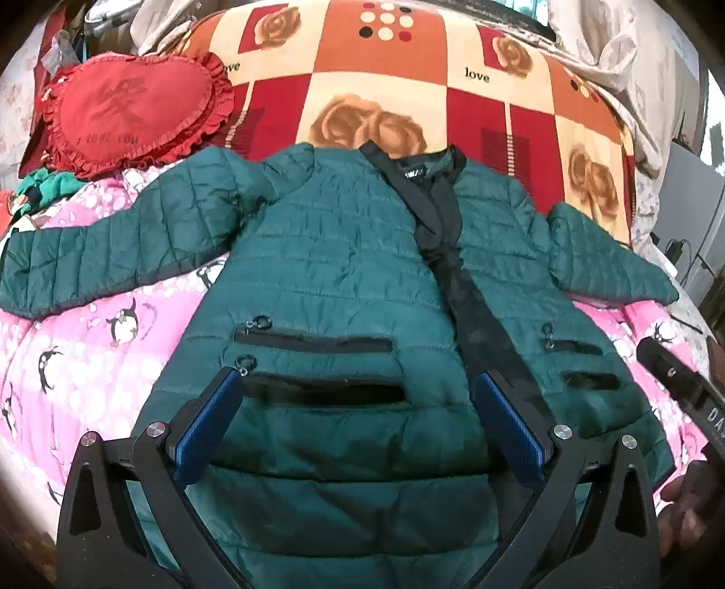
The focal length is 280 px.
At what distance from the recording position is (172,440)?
0.200 ft

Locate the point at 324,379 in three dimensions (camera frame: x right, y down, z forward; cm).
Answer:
(-2.1, 4.9, 16.1)

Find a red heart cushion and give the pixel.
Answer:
(131, 109)

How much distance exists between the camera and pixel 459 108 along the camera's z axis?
0.410 metres

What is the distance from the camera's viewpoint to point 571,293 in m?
0.350

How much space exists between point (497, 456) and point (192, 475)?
145 mm

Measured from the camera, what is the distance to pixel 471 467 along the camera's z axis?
11.9 centimetres

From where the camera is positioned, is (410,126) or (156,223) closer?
(156,223)

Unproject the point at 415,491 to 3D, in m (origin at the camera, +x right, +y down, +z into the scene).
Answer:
(0.028, 0.095, 0.110)

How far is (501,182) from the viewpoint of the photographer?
402 mm

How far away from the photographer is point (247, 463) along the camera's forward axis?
0.114m

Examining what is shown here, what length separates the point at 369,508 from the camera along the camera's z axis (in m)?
0.104

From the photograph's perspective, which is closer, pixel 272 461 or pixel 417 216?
pixel 272 461

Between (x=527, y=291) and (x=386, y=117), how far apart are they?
365 mm

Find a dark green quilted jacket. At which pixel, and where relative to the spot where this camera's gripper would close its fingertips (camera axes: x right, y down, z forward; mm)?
[326, 254], offset (-31, -76, 134)

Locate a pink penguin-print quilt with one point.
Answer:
(90, 335)

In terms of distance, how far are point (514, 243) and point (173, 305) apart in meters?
0.433

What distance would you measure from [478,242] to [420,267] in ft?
0.418

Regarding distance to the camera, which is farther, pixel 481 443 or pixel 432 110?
pixel 432 110

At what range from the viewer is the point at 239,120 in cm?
42.5
